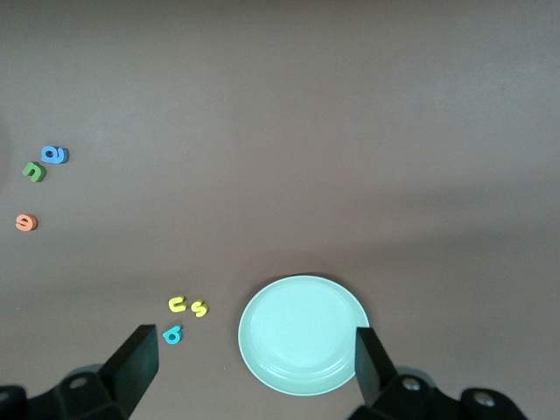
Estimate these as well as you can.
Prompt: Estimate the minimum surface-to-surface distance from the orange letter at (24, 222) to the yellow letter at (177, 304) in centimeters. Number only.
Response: 23.1

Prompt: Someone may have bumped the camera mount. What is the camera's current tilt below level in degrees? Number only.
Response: 80

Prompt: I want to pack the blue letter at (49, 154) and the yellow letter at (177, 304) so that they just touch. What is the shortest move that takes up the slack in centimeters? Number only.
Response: 25.5

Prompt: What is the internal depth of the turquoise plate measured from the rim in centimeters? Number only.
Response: 2.0

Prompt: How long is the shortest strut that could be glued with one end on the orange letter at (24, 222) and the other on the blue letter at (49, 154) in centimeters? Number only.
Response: 8.8

